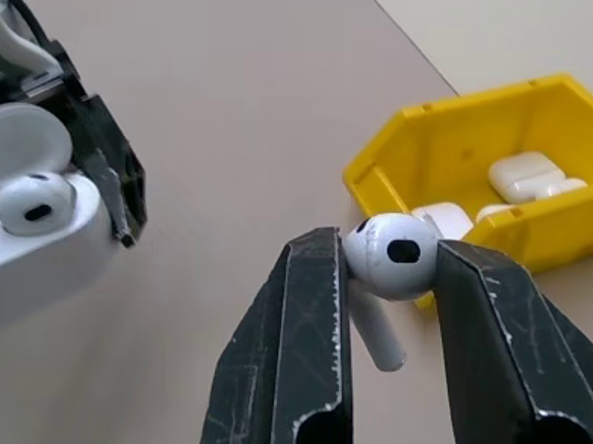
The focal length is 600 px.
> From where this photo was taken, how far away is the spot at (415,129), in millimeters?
377 mm
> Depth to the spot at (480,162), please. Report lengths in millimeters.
416 mm
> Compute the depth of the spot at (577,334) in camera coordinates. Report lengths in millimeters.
65 mm
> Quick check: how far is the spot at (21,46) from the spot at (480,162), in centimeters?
31.0 cm
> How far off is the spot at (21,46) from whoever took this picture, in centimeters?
19.7 cm
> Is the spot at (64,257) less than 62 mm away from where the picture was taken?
no
